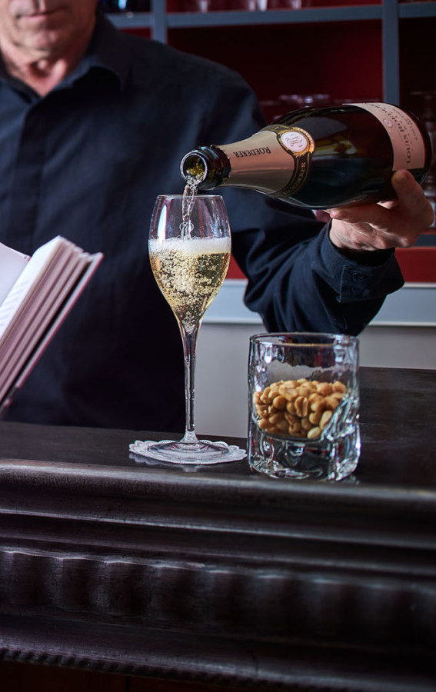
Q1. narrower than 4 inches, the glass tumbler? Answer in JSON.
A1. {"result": true}

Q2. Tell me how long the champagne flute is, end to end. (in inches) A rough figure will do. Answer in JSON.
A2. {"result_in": 8}

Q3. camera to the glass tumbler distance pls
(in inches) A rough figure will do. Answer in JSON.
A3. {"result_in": 34}

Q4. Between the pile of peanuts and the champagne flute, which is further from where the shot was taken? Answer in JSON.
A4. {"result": "champagne flute"}

